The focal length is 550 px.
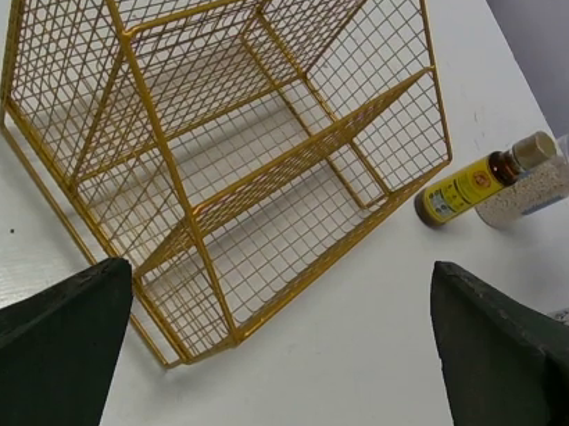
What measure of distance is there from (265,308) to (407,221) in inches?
10.33

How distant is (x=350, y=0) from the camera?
450 mm

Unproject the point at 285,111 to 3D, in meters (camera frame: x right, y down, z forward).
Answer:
(0.001, -0.101, 0.541)

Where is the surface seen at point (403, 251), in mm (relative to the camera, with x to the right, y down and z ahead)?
(120, 39, 550)

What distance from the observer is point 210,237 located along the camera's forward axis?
0.448m

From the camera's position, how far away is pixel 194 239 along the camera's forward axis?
0.276 meters

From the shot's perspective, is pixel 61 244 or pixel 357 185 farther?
pixel 357 185

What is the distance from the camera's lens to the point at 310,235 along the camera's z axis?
0.499 m

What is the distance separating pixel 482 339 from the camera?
0.345 feet

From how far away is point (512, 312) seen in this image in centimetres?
10.1

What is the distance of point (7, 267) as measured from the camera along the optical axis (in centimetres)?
36.6

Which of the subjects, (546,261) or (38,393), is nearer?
(38,393)

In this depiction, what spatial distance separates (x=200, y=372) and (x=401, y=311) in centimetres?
21.0

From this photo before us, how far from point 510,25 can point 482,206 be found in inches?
16.41

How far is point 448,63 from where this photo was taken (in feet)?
2.374

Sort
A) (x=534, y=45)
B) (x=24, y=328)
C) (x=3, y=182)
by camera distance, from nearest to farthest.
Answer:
(x=24, y=328) → (x=3, y=182) → (x=534, y=45)

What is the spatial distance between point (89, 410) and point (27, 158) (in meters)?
0.321

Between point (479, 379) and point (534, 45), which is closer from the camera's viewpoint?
point (479, 379)

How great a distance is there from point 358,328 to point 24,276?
0.904 ft

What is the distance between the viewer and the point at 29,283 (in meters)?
0.369

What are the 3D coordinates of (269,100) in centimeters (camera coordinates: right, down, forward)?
(-1.4, -11.1, 53.7)

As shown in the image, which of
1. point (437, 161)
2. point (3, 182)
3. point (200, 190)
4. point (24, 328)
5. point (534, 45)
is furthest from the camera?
point (534, 45)

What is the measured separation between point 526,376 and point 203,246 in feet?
0.683
